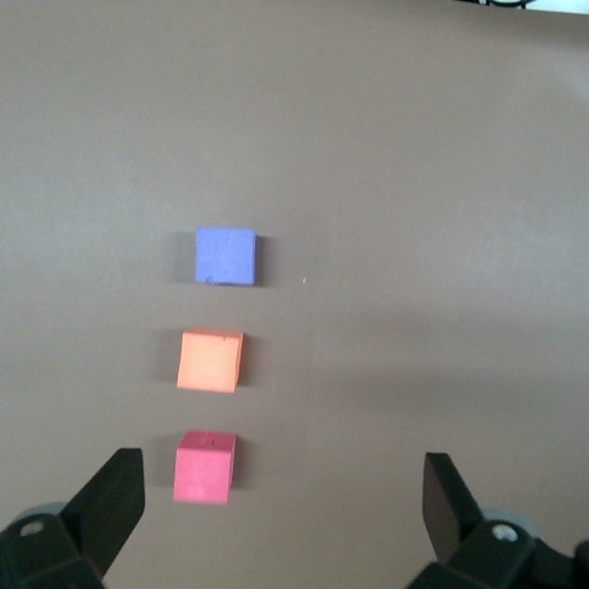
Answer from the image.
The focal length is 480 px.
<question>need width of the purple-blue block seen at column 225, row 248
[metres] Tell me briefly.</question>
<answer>0.061 metres, roughly.</answer>
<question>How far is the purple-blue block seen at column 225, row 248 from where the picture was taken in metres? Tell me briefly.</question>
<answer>Approximately 0.508 metres.</answer>
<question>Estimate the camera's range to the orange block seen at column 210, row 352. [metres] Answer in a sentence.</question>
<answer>The orange block seen at column 210, row 352 sits about 0.515 metres away.</answer>
